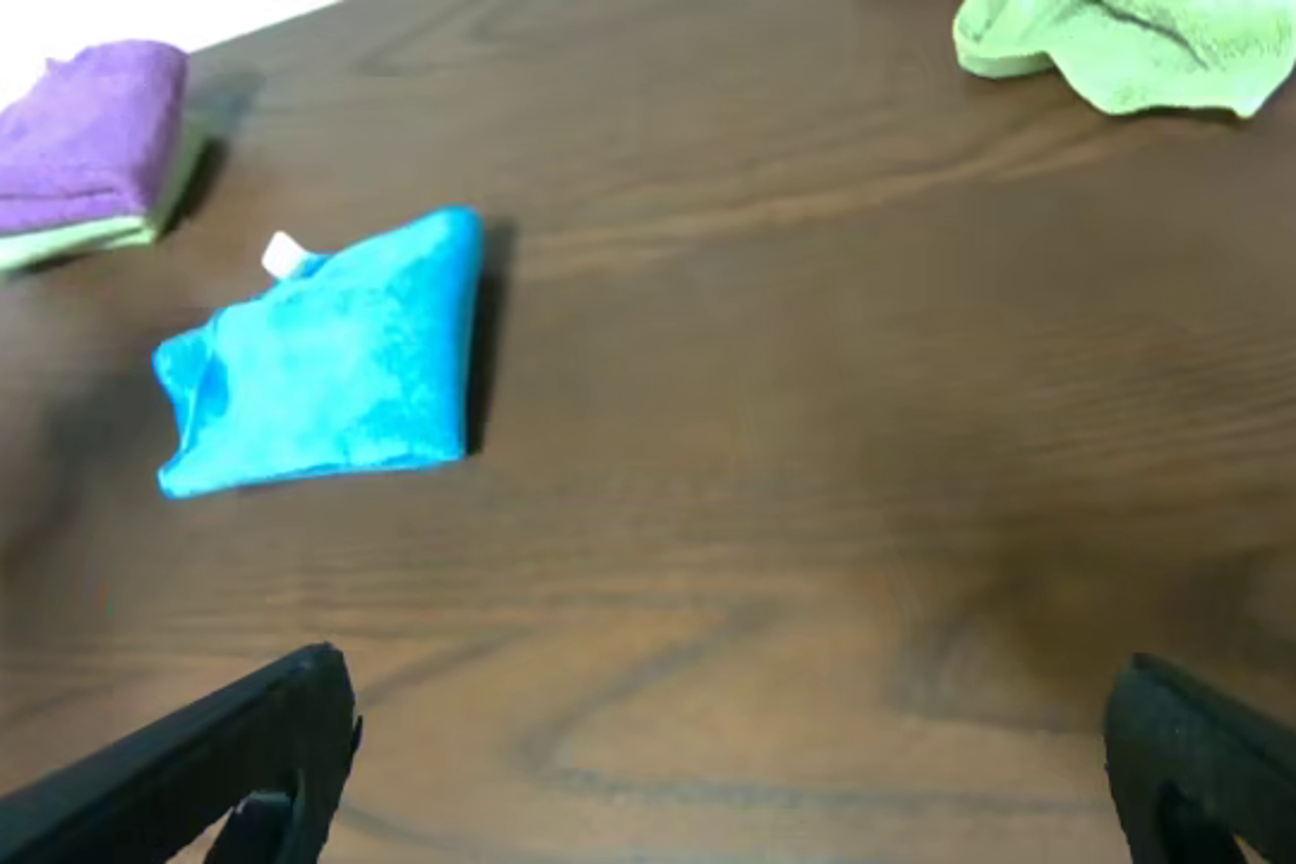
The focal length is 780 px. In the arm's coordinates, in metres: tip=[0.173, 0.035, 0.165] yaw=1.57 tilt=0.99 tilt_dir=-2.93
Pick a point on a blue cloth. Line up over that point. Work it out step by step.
Blue cloth: pixel (313, 385)
Going straight down, the gripper lands at: (888, 815)
Gap right in the image ≈ -0.231 m
Gap up in the image ≈ 0.171 m
Image right, in the arm's axes = (cos(yaw), sin(yaw)) = (cos(1.57), sin(1.57)) = (0.001, 1.000)
Image up, in the arm's axes = (-sin(yaw), cos(yaw)) = (-1.000, 0.001)
Move = gap right × image right + gap up × image up = -0.231 × (0.001, 1.000) + 0.171 × (-1.000, 0.001) = (-0.171, -0.231) m
Target = tip + move = (0.173, 0.035) + (-0.171, -0.231) = (0.002, -0.196) m
Length of the move = √((-0.171)² + (-0.231)²) = 0.287 m
Lined up before the move (within 0.02 m)? 0.287 ≥ 0.02, so no
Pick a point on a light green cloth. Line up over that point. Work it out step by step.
Light green cloth: pixel (1146, 51)
Going straight down, the gripper lands at: (888, 815)
Gap right in the image ≈ 0.139 m
Gap up in the image ≈ 0.286 m
Image right, in the arm's axes = (cos(yaw), sin(yaw)) = (cos(1.57), sin(1.57)) = (0.001, 1.000)
Image up, in the arm's axes = (-sin(yaw), cos(yaw)) = (-1.000, 0.001)
Move = gap right × image right + gap up × image up = 0.139 × (0.001, 1.000) + 0.286 × (-1.000, 0.001) = (-0.286, 0.139) m
Target = tip + move = (0.173, 0.035) + (-0.286, 0.139) = (-0.113, 0.174) m
Length of the move = √((-0.286)² + 0.139²) = 0.318 m
Lined up before the move (within 0.02 m)? 0.318 ≥ 0.02, so no
